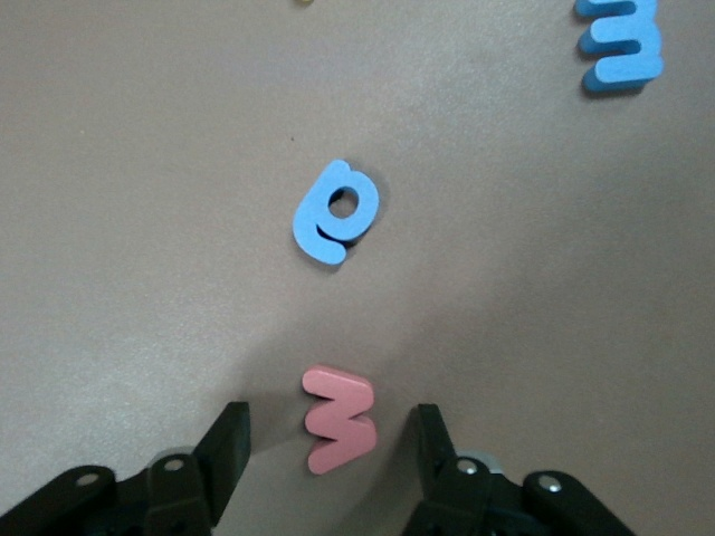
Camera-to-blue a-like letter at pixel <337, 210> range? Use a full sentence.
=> Seen from the camera, the blue a-like letter at pixel <337, 210> lies at a depth of 15.4 centimetres.
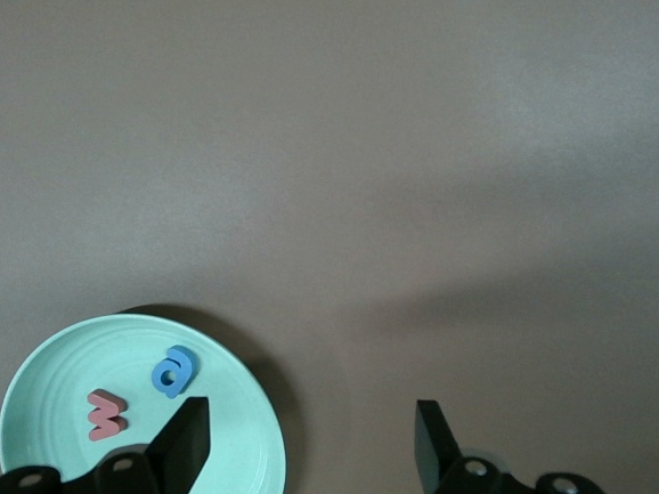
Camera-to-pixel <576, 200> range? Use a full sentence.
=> Seen from the camera, pixel <576, 200> lies at a depth of 28.1 centimetres.
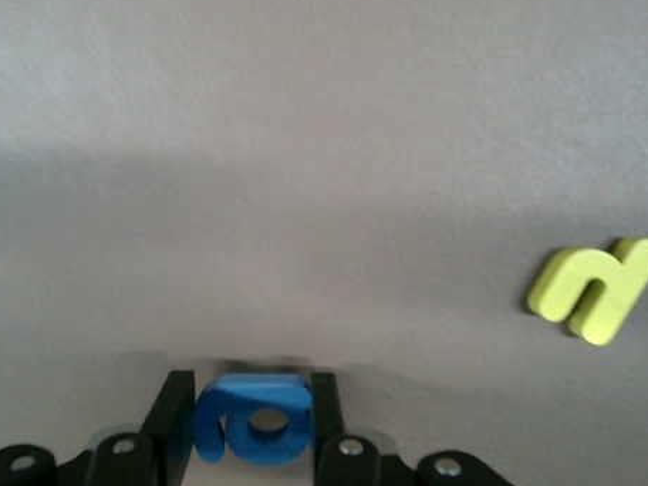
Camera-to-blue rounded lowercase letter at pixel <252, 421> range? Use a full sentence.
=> Seen from the camera, the blue rounded lowercase letter at pixel <252, 421> lies at a depth of 16.3 centimetres.
